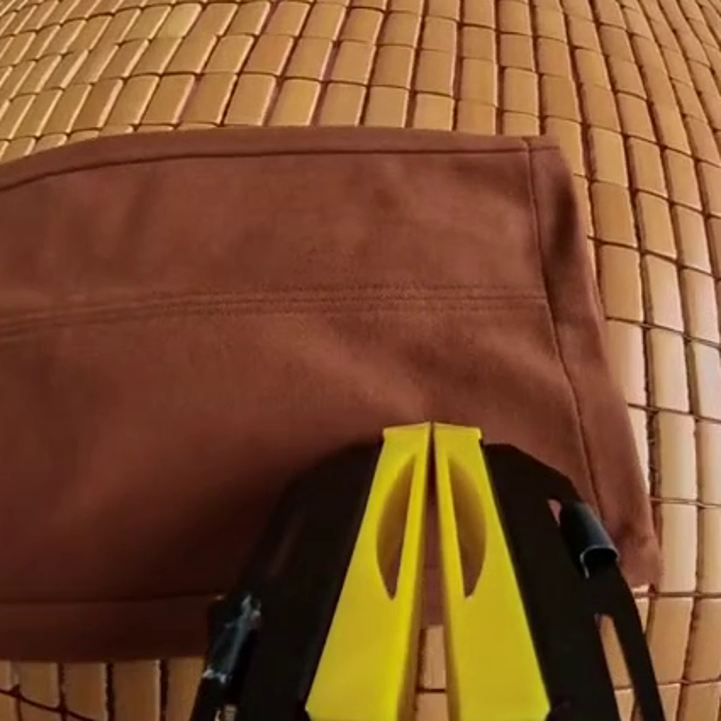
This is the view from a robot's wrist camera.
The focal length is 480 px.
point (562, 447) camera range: 7 in
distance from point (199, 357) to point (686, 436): 8 in
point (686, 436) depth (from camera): 7 in
